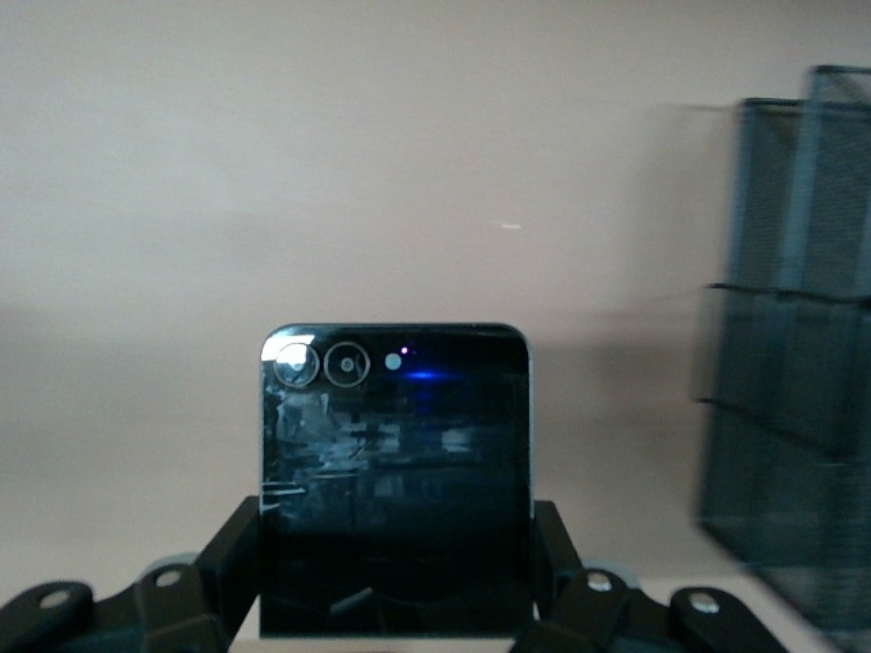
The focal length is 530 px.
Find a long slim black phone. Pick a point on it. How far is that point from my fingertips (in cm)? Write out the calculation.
Where the fingertips would meet: pixel (404, 520), depth ~ 16.4 cm
Long slim black phone: pixel (398, 483), depth ~ 14.1 cm
Forward = object depth - fingertip depth = 14.1 - 16.4 = -2.3 cm
Right of the fingertips ~ 0.0 cm
Down from the fingertips ~ -1.8 cm
Total distance = sqrt(forward**2 + right**2 + down**2) = sqrt((-2.3)**2 + 0.0**2 + (-1.8)**2) = 2.9 cm
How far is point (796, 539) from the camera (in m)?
0.319
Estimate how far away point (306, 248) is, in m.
0.363
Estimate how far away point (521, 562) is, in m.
0.139
